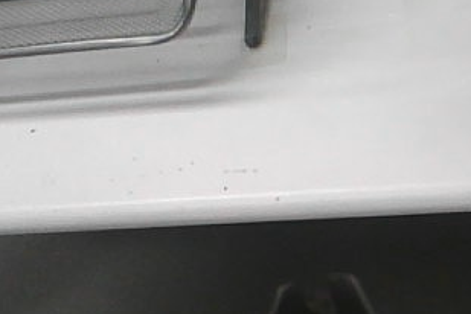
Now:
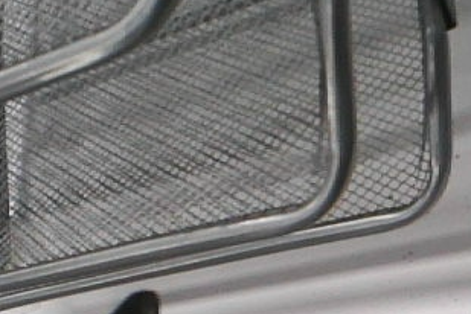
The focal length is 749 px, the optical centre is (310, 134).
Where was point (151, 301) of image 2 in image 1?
on the gripper
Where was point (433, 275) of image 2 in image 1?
[169, 98]
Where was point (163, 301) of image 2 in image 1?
out of view
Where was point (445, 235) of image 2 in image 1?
[182, 80]
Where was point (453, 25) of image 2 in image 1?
out of view
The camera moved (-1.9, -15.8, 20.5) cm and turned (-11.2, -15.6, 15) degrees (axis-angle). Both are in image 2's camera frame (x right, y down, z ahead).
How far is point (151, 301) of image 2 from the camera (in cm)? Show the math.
Same point in image 1: it moves with the camera, so can't triangulate
Estimated depth ≈ 11.0 cm
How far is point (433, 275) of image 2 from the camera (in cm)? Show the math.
Same point in image 1: (169, 98)
Lens distortion: small
Corrected for the turn = (169, 98) rotated by (11.2, 15.6, -15) degrees = (348, -38)
Disparity in y = -38 − 275 = -313 px
Pixels from centre = -38 − 134 = -172 px
Depth = (focal length × move down − pixels from centre × move ahead) ÷ disparity = (749 × (-15.8) − (-172) × 20.5) ÷ (-313) = (-11834.2 − (-3526)) ÷ (-313) = -8308.2 ÷ (-313) = 26.5 cm
